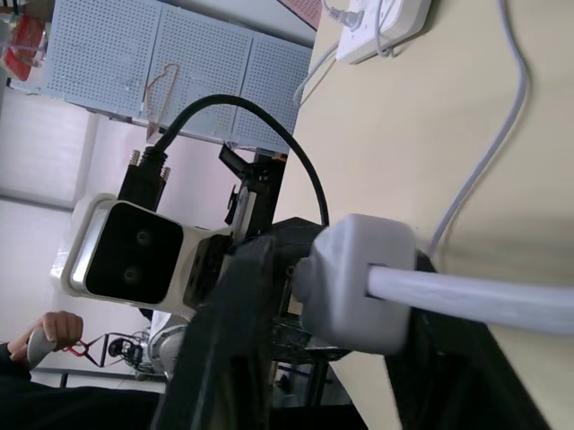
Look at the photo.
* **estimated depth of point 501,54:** 21.8 centimetres
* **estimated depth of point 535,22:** 19.9 centimetres
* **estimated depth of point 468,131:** 23.3 centimetres
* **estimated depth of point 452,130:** 24.8 centimetres
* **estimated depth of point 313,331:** 7.9 centimetres
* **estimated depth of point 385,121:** 34.2 centimetres
